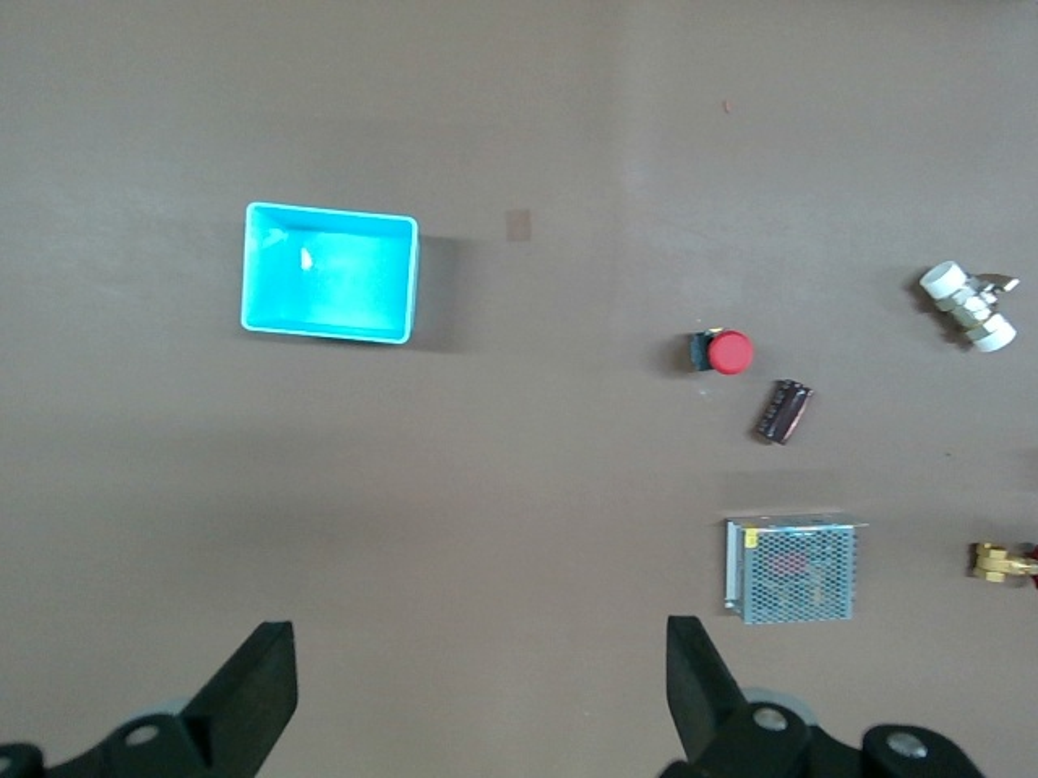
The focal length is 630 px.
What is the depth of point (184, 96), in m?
0.579
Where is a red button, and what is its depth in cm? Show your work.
Position in the image: (730, 352)
Opposite edges: (707, 352), (753, 352)
Apparent size = 753 - 707 = 46 px
True size ≈ 4.0 cm
Depth = focal length * true size / apparent size = 630 * 4.0 / 46 = 54.8 cm
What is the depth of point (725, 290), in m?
0.618
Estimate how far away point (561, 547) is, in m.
0.640
